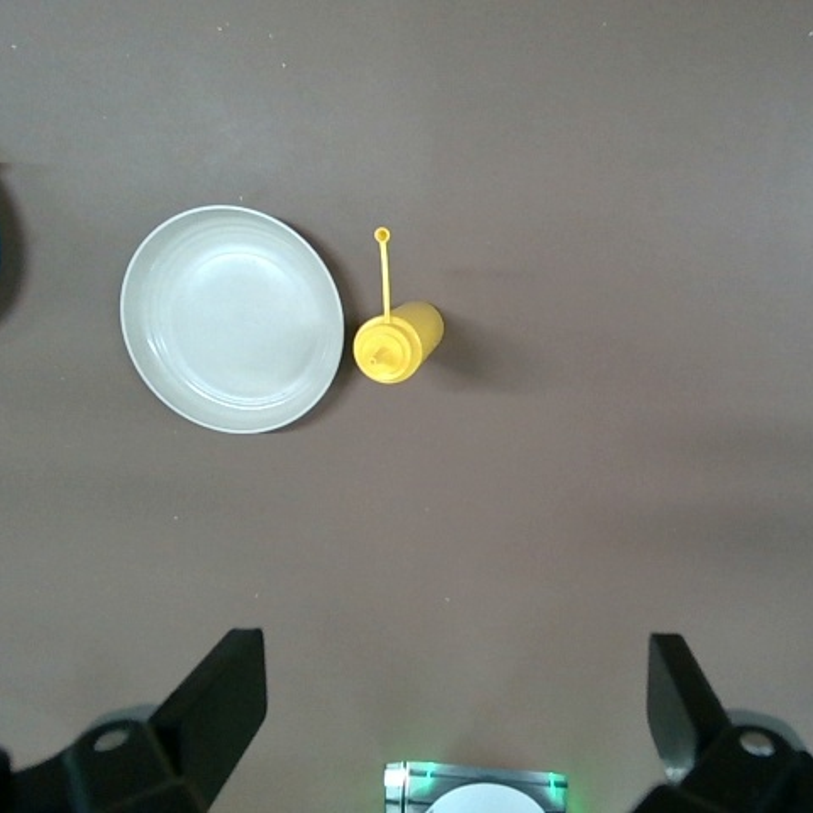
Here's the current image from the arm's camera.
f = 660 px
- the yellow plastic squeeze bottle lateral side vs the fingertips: Left.
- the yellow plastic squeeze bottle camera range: 43.9 centimeters.
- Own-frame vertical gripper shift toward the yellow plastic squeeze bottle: Up.
